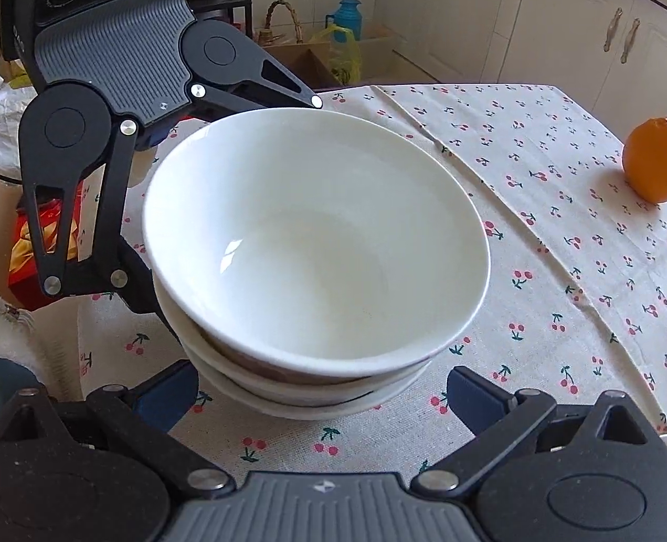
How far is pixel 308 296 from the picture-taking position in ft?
0.48

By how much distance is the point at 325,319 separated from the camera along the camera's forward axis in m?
0.14

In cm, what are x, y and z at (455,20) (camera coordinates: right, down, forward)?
(47.1, -95.9, 122.4)

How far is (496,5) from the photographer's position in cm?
102.1

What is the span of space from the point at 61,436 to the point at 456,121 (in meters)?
0.38

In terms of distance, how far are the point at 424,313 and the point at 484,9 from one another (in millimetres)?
1421

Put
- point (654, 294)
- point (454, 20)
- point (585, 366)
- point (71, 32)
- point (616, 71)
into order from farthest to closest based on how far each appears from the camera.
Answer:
point (454, 20) → point (616, 71) → point (654, 294) → point (585, 366) → point (71, 32)

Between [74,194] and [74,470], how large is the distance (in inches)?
4.53

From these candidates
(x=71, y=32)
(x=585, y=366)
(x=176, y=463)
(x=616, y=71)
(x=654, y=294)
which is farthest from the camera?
(x=616, y=71)

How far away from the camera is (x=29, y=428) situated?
0.06 m

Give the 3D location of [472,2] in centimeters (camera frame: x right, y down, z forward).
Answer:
(50.8, -96.8, 110.7)

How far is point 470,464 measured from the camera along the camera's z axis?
0.06 meters

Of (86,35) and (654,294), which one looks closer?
(86,35)

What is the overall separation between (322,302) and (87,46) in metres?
0.15

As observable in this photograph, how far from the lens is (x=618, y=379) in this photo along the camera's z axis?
0.19 m

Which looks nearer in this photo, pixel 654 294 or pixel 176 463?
pixel 176 463

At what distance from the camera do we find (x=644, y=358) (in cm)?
20.2

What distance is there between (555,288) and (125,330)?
0.863ft

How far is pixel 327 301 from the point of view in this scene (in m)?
0.15

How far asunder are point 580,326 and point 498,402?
0.16 metres

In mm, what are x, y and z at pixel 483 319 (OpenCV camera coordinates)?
(86, 28, 212)

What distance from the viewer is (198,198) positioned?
0.12 metres
